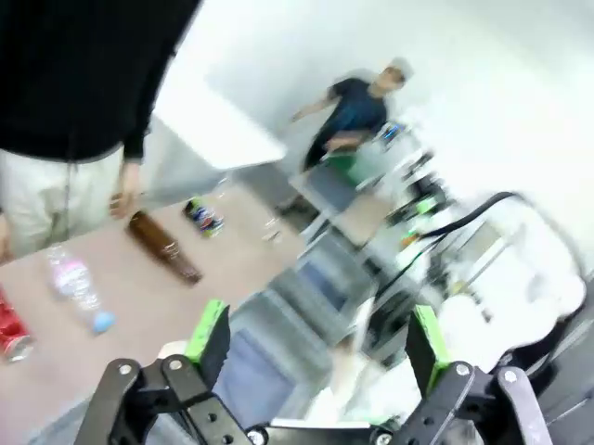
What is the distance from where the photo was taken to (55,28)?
322mm

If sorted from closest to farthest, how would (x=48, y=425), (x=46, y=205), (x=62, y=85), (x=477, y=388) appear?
1. (x=477, y=388)
2. (x=48, y=425)
3. (x=62, y=85)
4. (x=46, y=205)

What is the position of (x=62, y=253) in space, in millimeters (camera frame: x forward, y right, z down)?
(557, -488, 28)

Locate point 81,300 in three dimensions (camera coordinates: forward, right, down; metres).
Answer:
(0.511, -0.405, 0.111)

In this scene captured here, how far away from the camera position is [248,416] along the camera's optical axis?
0.532 meters

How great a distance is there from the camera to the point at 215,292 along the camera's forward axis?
2.503ft

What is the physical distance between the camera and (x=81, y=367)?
415mm

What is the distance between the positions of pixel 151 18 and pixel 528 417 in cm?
66.4

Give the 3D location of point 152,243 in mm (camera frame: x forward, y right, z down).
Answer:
(715, -346, 8)

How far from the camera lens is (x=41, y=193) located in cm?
54.5

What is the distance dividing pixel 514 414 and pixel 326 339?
796 millimetres

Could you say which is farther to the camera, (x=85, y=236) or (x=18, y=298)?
(x=85, y=236)

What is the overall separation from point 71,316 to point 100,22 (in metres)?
0.490

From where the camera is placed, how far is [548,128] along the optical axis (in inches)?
88.11

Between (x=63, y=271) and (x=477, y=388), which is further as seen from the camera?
(x=63, y=271)

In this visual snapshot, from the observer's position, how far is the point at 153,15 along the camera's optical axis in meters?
0.447

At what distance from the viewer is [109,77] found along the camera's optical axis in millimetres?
482

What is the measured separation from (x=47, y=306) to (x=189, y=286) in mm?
335

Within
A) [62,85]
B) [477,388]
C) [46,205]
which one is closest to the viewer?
[477,388]

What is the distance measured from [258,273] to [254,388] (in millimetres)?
383

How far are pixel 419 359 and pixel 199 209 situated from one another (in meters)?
0.892

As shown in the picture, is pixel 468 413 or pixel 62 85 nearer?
pixel 468 413

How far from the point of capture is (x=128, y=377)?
0.280ft
